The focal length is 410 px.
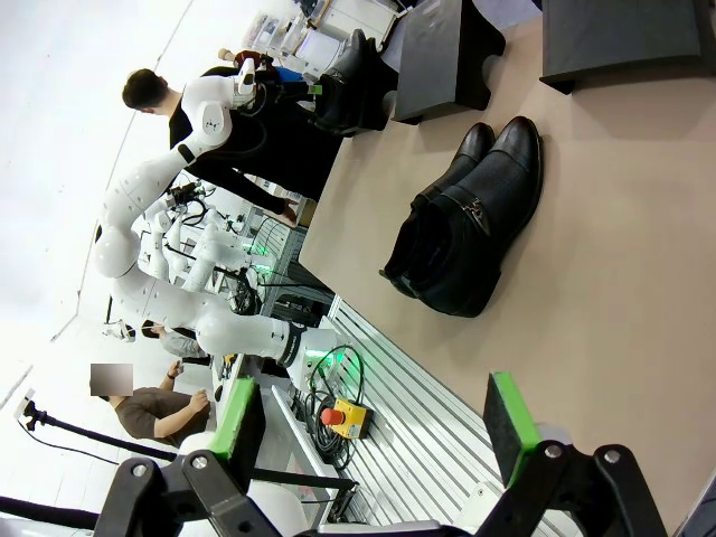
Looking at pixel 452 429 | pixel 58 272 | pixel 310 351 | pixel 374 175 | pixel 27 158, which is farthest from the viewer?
pixel 58 272

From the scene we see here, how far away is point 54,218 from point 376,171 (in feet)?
15.616

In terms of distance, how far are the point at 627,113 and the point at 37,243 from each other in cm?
552.7

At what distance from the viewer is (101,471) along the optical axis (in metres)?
2.368

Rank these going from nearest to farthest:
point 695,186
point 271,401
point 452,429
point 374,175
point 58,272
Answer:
point 695,186, point 452,429, point 374,175, point 271,401, point 58,272

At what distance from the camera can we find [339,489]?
77.3 cm

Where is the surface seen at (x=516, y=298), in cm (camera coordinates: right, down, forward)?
(18.4, 2.5, 44.8)

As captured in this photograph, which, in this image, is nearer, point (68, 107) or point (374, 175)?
point (374, 175)

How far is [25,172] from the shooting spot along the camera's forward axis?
3.520 m

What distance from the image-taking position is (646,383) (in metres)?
0.276

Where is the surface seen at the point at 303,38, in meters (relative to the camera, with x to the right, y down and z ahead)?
(-0.586, -2.540, 3.768)

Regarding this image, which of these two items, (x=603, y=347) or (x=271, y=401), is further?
(x=271, y=401)

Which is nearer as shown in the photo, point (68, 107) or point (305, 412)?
point (305, 412)

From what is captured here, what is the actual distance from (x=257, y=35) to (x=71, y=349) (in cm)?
410.3

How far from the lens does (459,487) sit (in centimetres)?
58.6

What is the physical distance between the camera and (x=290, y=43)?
3814 millimetres

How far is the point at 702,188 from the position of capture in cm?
26.1

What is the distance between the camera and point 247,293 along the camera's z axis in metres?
2.433

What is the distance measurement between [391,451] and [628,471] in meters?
0.763

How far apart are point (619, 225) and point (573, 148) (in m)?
0.128

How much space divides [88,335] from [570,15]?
5320 mm

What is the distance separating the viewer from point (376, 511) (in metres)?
0.747

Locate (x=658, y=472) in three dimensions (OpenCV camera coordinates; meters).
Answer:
(0.243, 0.159, 0.235)
